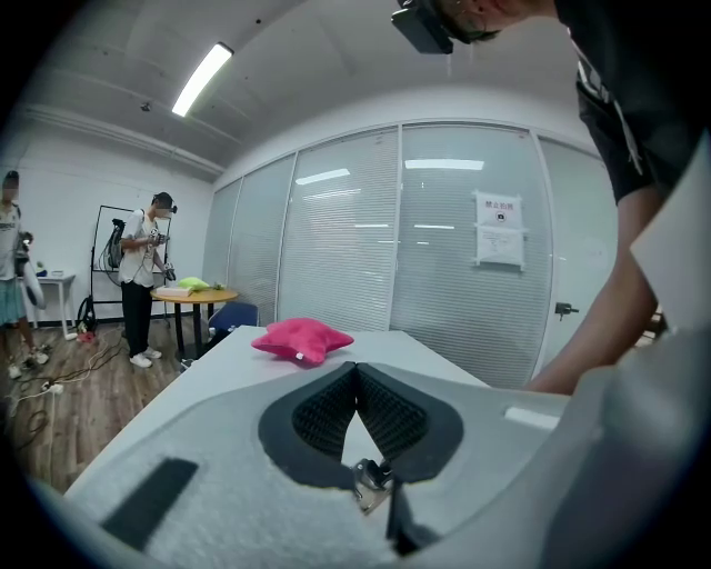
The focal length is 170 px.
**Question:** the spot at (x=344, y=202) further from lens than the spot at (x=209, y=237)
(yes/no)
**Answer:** no

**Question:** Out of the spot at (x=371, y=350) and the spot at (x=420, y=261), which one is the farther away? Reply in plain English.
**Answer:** My answer is the spot at (x=420, y=261).

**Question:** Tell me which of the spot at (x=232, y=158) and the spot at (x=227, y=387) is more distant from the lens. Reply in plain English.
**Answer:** the spot at (x=232, y=158)

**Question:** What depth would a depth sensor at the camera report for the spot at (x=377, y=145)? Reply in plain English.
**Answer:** Roughly 120 cm from the viewpoint.

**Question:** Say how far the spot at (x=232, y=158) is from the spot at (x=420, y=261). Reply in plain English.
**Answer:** It's about 341 cm.

